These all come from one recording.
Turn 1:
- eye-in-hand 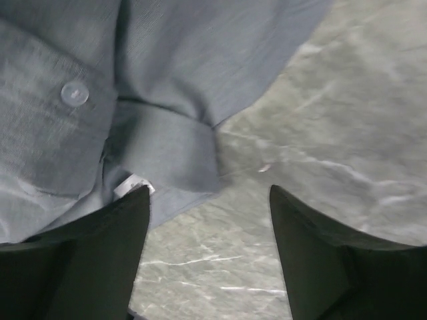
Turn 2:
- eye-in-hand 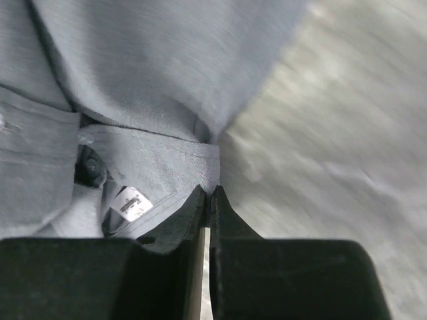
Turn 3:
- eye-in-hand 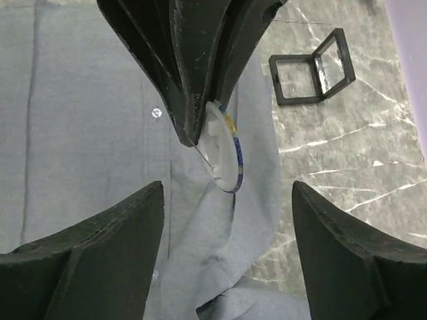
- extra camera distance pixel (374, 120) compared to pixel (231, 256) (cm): 17.3
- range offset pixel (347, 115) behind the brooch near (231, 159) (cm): 32.3
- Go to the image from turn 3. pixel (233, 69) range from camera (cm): 12.7
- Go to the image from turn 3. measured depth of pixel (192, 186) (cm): 36.9
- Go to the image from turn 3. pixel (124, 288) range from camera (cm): 10.4
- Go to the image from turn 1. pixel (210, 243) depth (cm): 24.5
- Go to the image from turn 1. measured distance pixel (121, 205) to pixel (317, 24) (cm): 13.7
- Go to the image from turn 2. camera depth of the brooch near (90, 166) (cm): 16.6
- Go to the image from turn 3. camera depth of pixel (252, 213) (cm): 34.1
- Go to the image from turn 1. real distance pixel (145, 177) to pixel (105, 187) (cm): 5.8
